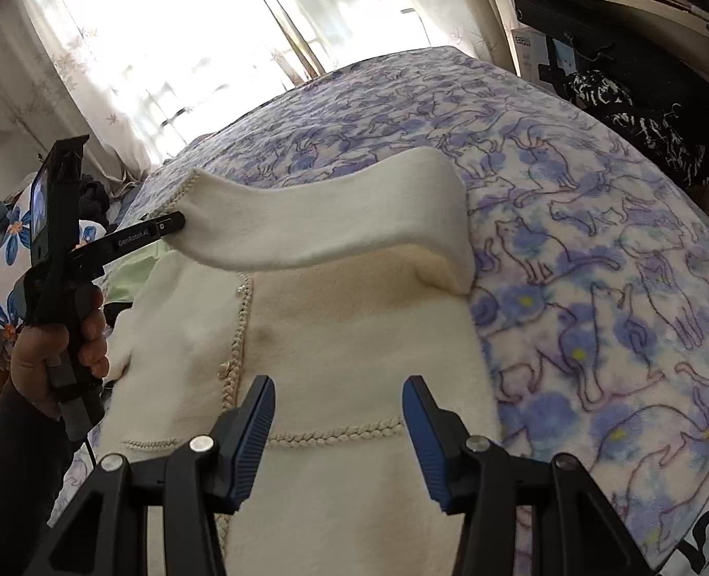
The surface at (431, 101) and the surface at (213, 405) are 68.4 centimetres apart.
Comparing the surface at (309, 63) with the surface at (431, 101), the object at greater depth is the surface at (309, 63).
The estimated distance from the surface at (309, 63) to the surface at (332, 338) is 128.3 centimetres.
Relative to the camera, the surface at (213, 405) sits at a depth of 30.8 centimetres.
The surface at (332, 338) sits 32.3 centimetres from the camera.
